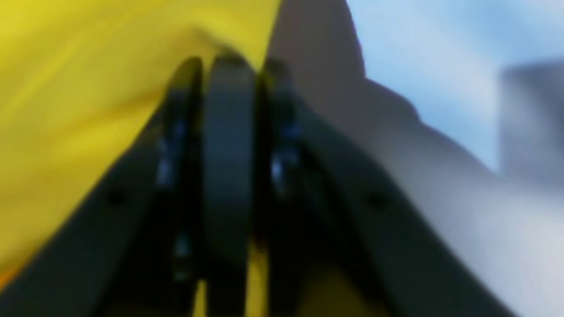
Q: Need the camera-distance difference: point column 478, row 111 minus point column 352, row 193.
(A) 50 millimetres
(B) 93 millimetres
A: A
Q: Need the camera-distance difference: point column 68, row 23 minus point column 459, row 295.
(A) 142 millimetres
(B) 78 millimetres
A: B
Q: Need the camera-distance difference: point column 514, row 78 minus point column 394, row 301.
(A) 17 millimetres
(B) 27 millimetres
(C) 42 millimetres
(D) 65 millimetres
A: D
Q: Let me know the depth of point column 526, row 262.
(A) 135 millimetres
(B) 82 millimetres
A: A
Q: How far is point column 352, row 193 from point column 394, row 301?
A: 21 millimetres
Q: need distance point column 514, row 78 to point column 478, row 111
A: 10 millimetres
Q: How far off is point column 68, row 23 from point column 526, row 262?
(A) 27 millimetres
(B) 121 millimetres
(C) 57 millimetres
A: B
